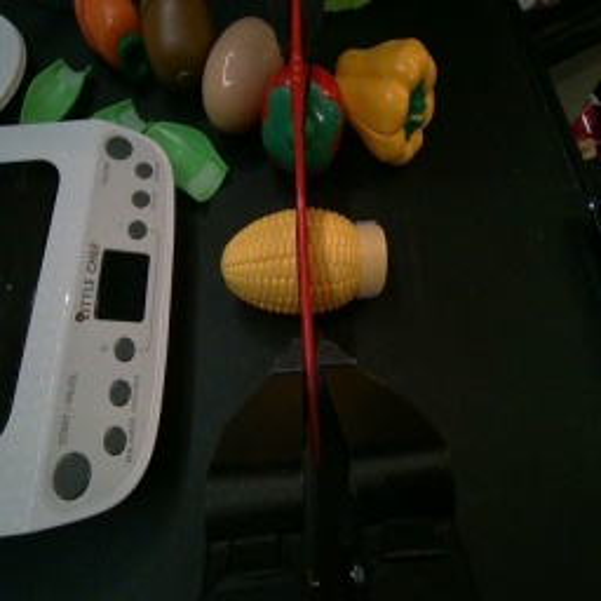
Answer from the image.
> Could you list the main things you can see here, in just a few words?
Toy vegetables, an egg, green leaf-like pieces, a toy appliance, a gripper
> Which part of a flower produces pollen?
The anther, part of the stamen
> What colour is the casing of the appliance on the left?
The appliance's casing is white.
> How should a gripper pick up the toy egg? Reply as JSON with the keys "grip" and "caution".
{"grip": "Close gently around the middle of the egg from both sides", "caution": "Its smooth, rounded surface may slip or roll, so move slowly"}
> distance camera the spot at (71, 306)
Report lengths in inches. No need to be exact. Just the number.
7
